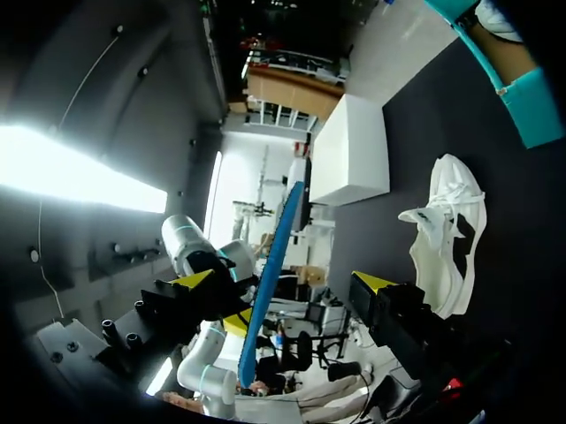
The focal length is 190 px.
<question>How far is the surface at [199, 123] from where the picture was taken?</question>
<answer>Approximately 428.0 cm.</answer>
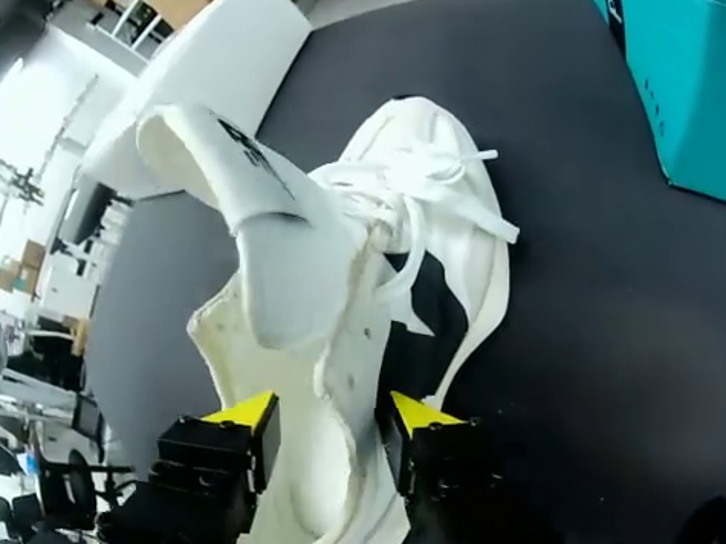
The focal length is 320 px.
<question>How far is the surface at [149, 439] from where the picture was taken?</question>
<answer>Approximately 29.0 cm.</answer>
